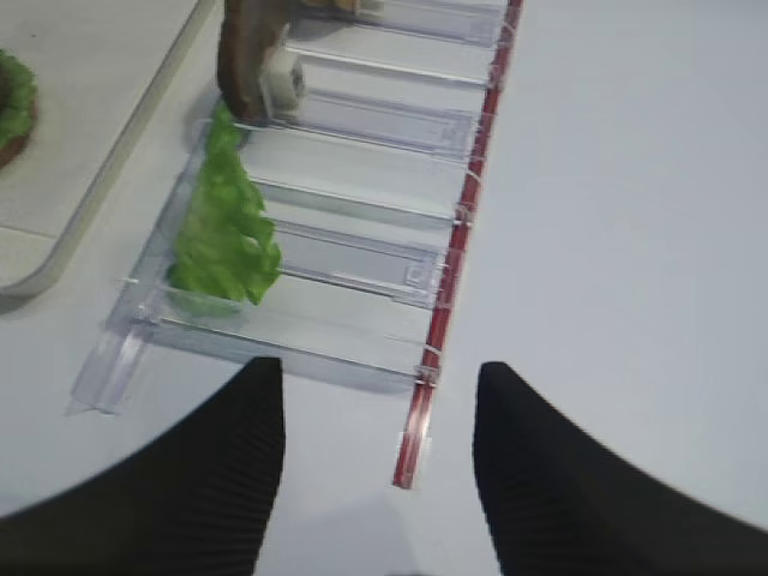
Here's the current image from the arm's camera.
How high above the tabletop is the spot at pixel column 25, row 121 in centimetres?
2
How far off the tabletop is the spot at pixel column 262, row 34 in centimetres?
7
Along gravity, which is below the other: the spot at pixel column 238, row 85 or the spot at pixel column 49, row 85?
spot at pixel column 49, row 85
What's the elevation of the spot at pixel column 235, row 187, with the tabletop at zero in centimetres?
9
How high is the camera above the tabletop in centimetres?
32
